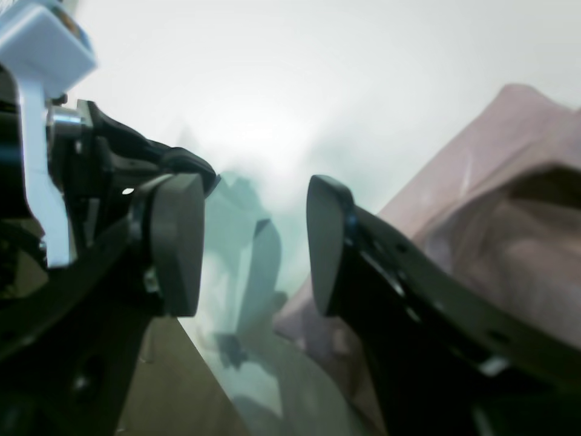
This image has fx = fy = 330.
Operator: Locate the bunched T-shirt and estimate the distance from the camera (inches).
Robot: <544, 242>, 6.3 inches
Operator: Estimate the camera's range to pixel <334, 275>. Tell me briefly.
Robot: 3.5 inches.
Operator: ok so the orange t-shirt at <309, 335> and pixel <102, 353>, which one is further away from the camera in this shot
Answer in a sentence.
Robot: I don't see the orange t-shirt anywhere in the frame.
